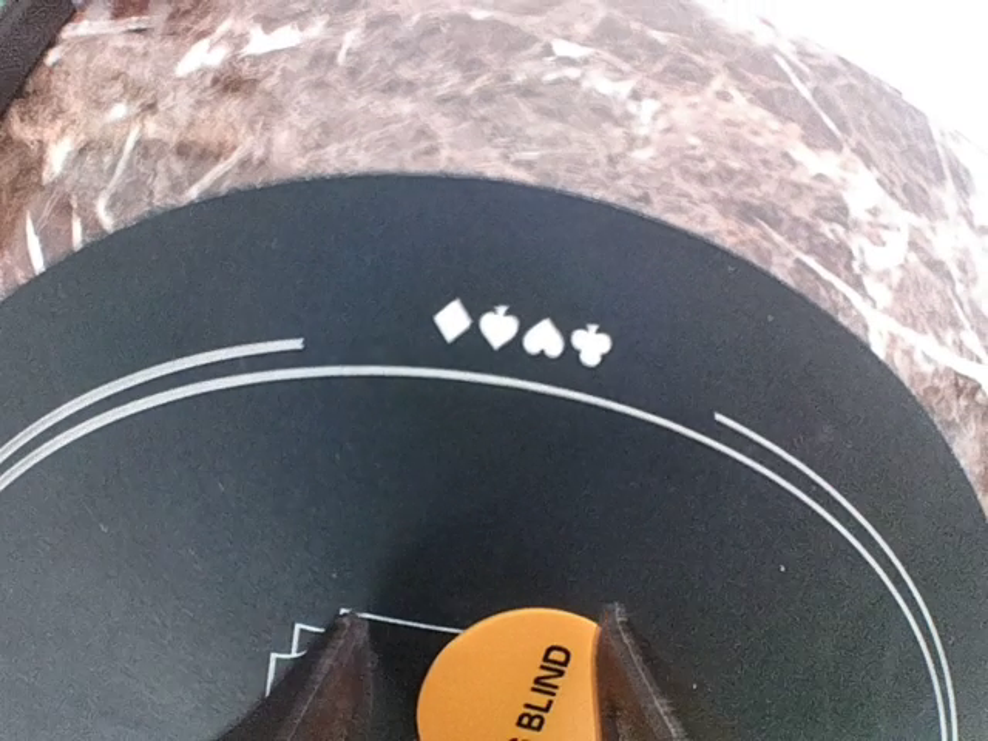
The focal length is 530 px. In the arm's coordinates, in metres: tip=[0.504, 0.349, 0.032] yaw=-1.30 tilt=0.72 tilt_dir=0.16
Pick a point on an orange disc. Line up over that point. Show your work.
Orange disc: at (513, 680)
Spot straight below the gripper: (479, 632)
Error right in the image: about 0.007 m
Error up in the image: about -0.011 m
Image right, in the arm's axes = (cos(yaw), sin(yaw)) = (cos(-1.30), sin(-1.30)) = (0.267, -0.964)
Image up, in the arm's axes = (-sin(yaw), cos(yaw)) = (0.964, 0.267)
Move = error right * image right + error up * image up = 0.007 * (0.267, -0.964) + (-0.011) * (0.964, 0.267) = (-0.009, -0.010) m
New position = tip + move = (0.504, 0.349) + (-0.009, -0.010) = (0.495, 0.339) m
Distance to move = sqrt((-0.009)^2 + (-0.010)^2) = 0.013 m
Lined up already (within 0.02 m)? 0.013 < 0.02, so yes
